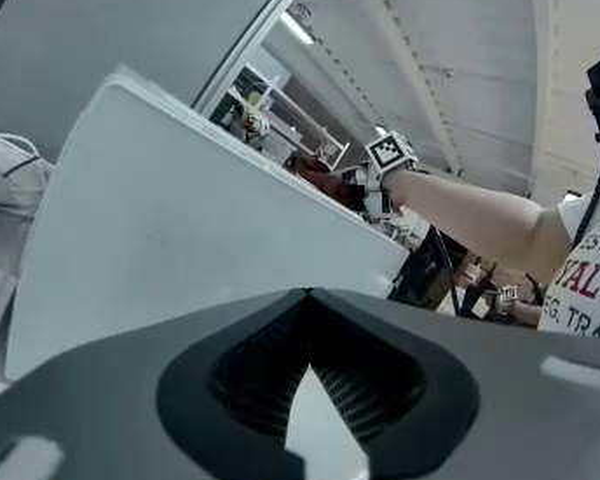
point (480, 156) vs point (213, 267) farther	point (480, 156)
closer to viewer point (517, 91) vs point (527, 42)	point (527, 42)
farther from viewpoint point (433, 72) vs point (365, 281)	point (433, 72)
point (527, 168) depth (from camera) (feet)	10.1
